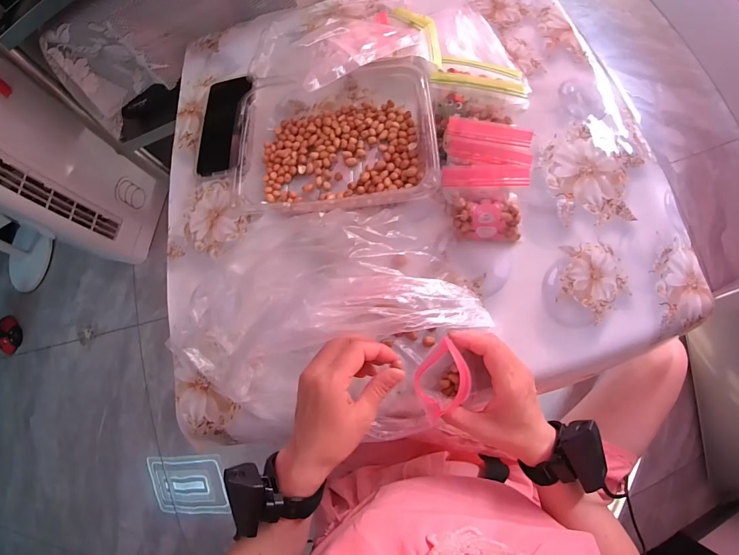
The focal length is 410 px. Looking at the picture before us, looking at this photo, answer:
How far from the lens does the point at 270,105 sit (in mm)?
506

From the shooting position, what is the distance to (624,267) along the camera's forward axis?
395mm

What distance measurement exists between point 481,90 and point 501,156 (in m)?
0.086

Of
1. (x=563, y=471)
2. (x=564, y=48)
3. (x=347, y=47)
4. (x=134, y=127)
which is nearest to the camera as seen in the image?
(x=563, y=471)

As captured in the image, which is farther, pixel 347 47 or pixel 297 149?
pixel 297 149

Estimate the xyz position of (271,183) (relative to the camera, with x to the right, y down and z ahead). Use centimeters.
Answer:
(-11.8, -11.2, 47.1)

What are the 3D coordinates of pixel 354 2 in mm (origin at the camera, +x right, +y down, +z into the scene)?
(-23, -424, 530)

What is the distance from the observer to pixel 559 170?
16.88 inches

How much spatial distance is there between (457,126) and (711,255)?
0.989m

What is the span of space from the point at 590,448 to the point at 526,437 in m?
0.062

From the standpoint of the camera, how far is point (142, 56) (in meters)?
0.532

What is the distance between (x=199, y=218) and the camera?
493 mm

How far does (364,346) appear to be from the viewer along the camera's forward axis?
33.9cm

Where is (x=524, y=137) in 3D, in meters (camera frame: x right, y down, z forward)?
(0.166, -0.145, 0.391)

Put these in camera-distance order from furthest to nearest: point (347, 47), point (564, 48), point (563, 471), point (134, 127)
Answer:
1. point (134, 127)
2. point (564, 48)
3. point (347, 47)
4. point (563, 471)

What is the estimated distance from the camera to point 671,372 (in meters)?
0.427

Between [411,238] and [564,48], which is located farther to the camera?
[564,48]

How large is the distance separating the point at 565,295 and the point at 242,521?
386mm

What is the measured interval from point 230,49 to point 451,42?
1.154ft

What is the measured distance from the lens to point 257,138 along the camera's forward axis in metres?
0.495

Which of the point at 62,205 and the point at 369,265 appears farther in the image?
the point at 62,205

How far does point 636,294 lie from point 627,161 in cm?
16.7

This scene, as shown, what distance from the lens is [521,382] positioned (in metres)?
0.336
